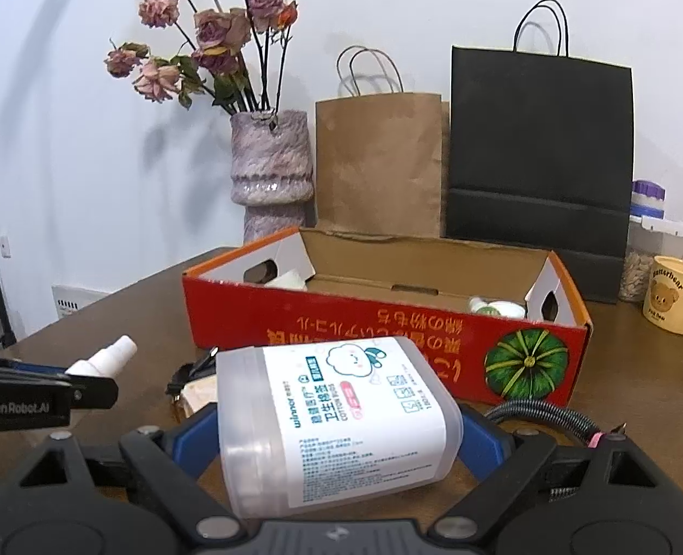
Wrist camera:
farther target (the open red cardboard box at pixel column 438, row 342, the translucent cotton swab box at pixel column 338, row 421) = The open red cardboard box.
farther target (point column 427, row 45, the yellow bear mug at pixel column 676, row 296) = Point column 427, row 45.
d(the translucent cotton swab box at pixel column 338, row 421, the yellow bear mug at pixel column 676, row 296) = 0.480 m.
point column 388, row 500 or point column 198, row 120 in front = Point column 388, row 500.
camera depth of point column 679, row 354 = 0.322 m.
